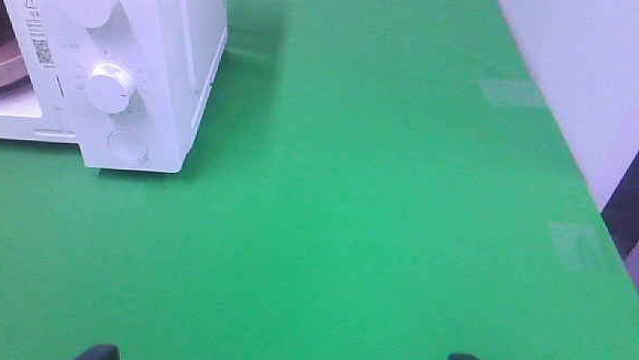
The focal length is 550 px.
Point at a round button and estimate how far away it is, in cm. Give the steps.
Position in the image: (127, 143)
Edge pixels: (109, 146), (146, 146)
Apparent size = 146 - 109 = 37 px
Real size ~ 3.4 cm
Depth = focal length * real size / apparent size = 550 * 3.4 / 37 = 50.5 cm
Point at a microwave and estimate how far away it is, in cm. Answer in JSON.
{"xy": [109, 77], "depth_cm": 43.4}
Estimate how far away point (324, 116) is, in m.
0.609
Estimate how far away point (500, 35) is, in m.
0.738
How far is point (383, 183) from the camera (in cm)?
53.5
